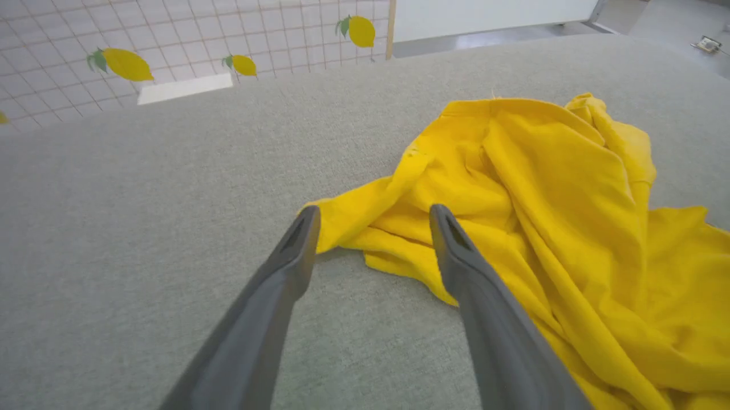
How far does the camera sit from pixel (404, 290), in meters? Somewhere near 0.16 m.
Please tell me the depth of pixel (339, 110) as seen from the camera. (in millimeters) Looks like 267 mm.
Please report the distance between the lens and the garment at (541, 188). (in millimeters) Maybe 169 mm.
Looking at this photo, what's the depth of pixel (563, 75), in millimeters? Estimated at 342 mm.
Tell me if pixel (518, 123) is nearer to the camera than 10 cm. No.
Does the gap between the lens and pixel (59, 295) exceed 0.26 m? No.
